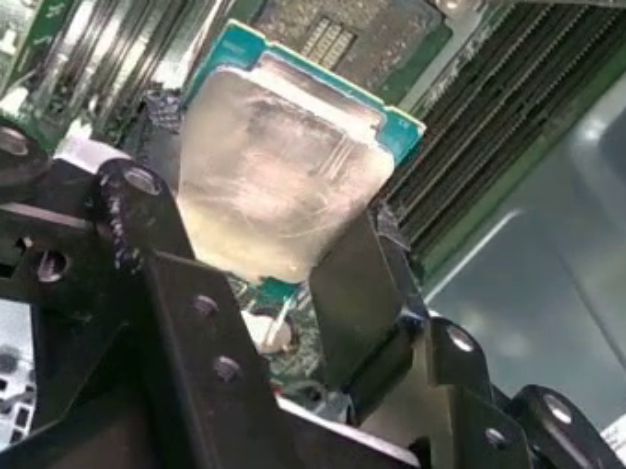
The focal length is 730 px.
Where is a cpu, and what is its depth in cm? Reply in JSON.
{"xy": [282, 164], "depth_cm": 14.3}
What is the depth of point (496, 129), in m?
0.25
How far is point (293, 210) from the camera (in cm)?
15.0
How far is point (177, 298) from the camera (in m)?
0.09
